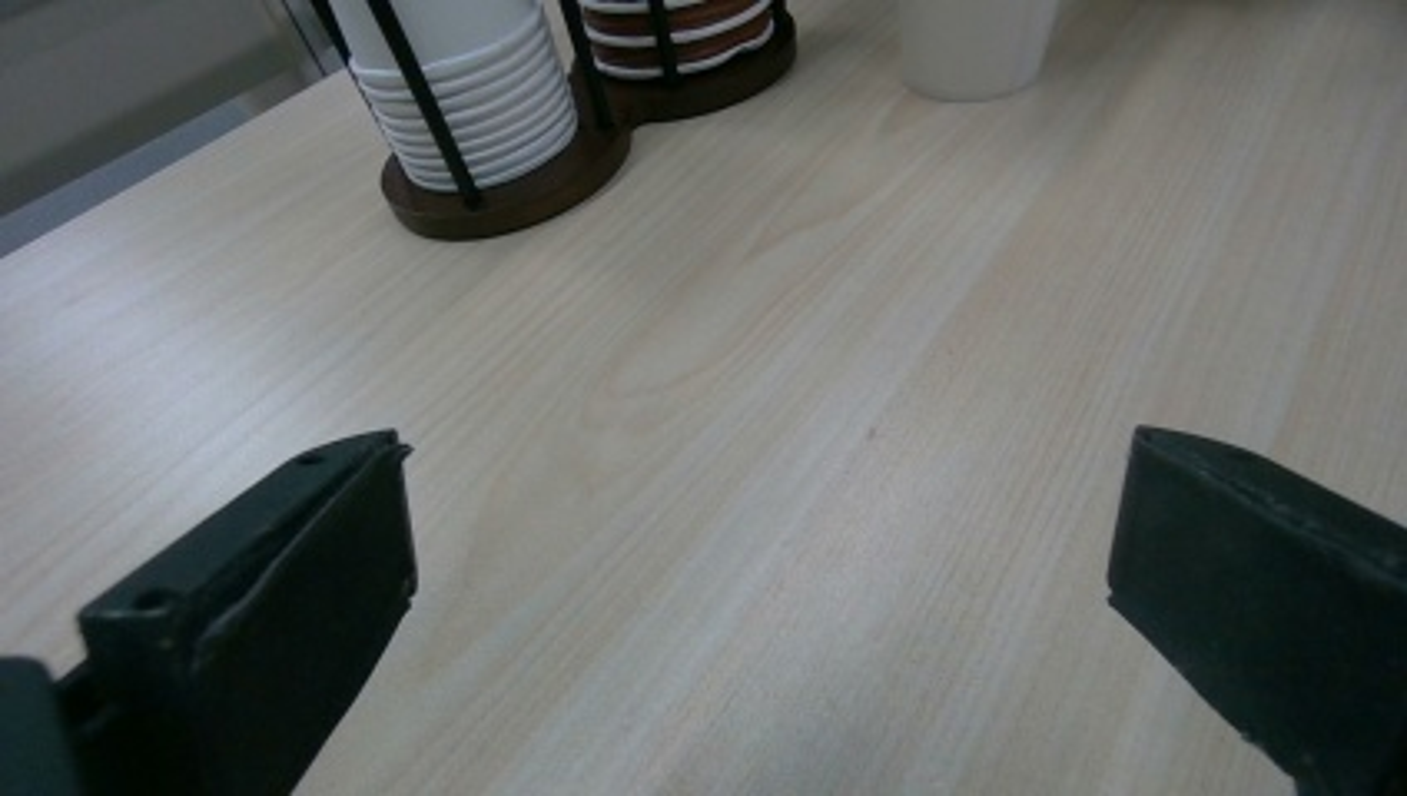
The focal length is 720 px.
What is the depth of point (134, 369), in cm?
25.9
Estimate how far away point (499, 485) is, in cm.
19.4
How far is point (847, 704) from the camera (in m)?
0.14
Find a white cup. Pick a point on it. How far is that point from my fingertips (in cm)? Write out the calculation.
Where the fingertips would meet: pixel (764, 446), depth ≈ 11.4 cm
White cup: pixel (970, 41), depth ≈ 26.4 cm
Ahead = object depth − fingertip depth = 26.4 − 11.4 = 15.0 cm
Right of the fingertips ≈ 8.9 cm
Down from the fingertips ≈ -13.9 cm
Straight-line distance = √(ahead² + right² + down²) = √(15.0² + 8.9² + (-13.9)²) = 22.3 cm
